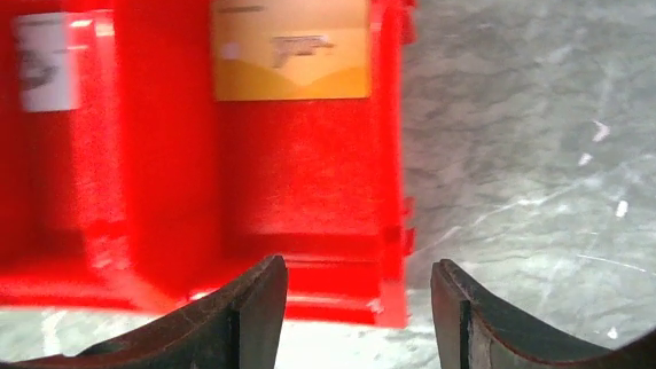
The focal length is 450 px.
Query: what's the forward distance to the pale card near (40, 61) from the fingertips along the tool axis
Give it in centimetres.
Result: about 14.8 centimetres
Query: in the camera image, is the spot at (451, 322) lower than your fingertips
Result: yes
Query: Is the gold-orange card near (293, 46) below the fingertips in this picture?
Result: no
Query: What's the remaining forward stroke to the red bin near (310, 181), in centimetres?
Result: about 8.9 centimetres
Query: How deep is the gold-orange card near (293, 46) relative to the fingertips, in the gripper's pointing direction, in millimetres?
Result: about 137 millimetres
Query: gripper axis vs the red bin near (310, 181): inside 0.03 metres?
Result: no
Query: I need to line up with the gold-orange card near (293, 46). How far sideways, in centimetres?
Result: 4.1 centimetres left
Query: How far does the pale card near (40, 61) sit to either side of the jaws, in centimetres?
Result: 19.1 centimetres left
